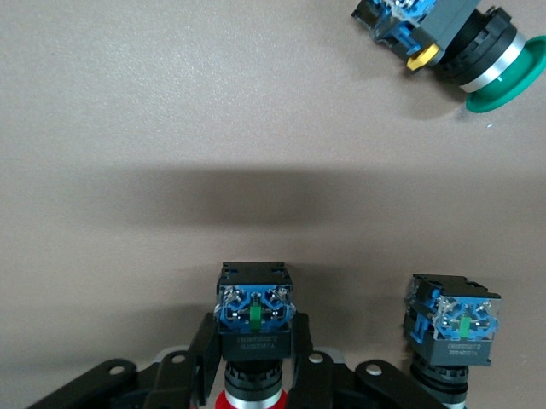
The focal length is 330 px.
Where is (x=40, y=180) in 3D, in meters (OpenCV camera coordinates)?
(-0.109, -0.013, 0.152)

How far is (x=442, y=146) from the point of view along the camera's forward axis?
0.569 ft

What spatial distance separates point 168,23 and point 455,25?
0.122 metres

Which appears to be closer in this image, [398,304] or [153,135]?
[153,135]

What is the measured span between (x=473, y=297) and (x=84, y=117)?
0.669 ft

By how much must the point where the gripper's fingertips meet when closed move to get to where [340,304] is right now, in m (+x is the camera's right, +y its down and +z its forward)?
(0.047, -0.008, 0.021)

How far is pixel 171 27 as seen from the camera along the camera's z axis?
0.476 ft

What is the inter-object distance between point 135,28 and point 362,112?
111 millimetres

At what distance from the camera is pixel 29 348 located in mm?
168

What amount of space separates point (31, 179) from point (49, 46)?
0.059 metres

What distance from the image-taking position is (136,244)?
164 millimetres

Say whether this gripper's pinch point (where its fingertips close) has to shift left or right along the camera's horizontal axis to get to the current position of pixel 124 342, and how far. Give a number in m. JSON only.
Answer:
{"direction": "left", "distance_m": 0.069}

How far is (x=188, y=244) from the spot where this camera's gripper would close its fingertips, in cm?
5.5

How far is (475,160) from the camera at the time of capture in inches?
6.99

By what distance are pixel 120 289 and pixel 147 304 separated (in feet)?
0.051

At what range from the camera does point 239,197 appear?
0.544ft

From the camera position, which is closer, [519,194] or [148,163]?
[148,163]

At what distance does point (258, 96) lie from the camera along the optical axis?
157 millimetres

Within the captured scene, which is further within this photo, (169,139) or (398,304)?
(398,304)

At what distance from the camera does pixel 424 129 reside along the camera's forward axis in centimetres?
17.0

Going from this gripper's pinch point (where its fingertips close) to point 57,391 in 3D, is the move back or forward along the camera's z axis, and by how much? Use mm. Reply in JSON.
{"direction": "back", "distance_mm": 66}

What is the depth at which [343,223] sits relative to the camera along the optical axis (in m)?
0.176

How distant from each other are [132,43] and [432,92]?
0.145 metres

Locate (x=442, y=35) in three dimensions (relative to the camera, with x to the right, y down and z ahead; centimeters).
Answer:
(6.8, -7.1, 13.4)

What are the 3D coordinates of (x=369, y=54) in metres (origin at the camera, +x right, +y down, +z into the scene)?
(0.046, -0.074, 0.159)
